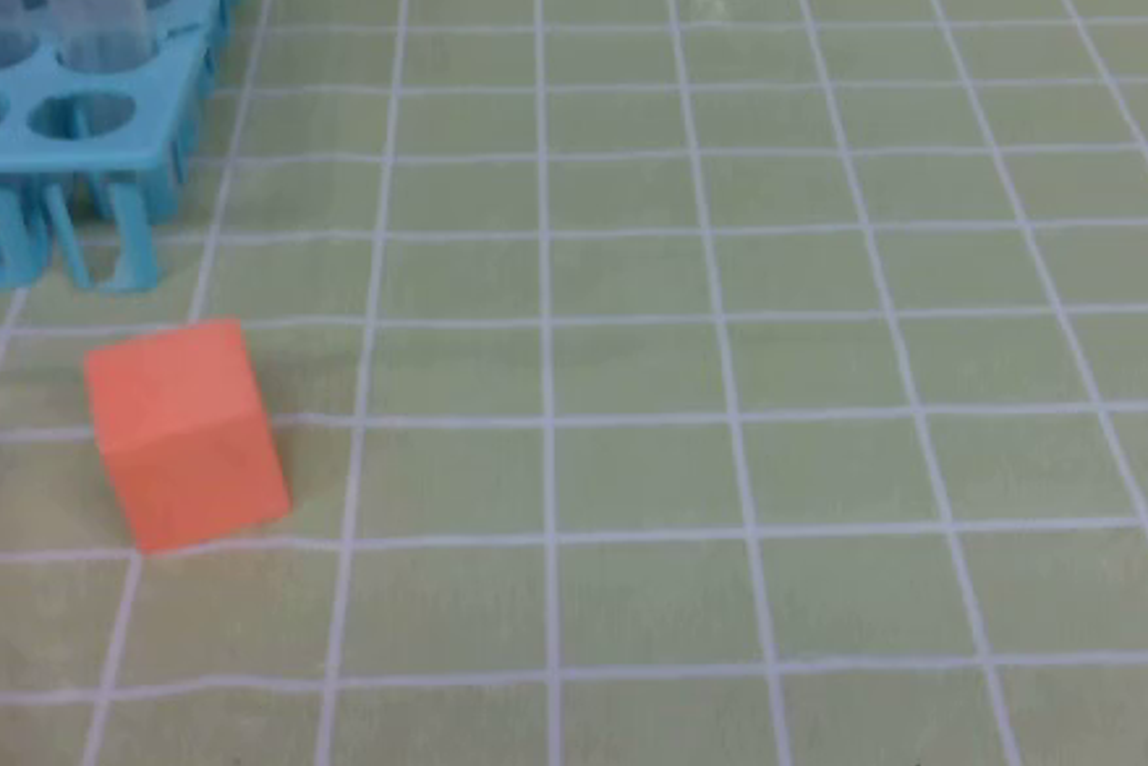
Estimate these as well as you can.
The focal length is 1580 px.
Width across the cube, please. Give it in inches.
1.3in

Please estimate the real-world length of the cube, taking its longest visible dimension. Give it in inches.
1.9in

Say the depth of the cube. Give it in inches.
13.3in

